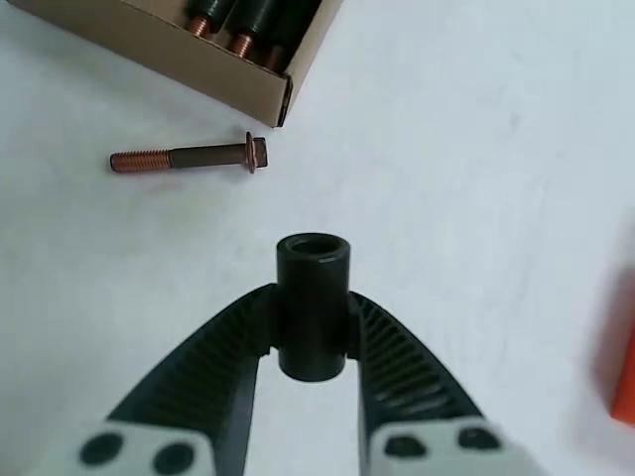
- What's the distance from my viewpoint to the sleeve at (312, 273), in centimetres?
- 12cm
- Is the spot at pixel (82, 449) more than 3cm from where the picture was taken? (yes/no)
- yes
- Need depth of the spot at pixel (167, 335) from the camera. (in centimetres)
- 21cm
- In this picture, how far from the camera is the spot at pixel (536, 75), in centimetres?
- 27cm
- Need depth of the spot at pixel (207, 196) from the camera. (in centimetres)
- 23cm
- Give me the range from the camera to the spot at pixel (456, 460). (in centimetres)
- 7cm
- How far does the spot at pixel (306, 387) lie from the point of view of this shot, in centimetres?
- 22cm
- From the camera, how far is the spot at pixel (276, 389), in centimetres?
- 22cm
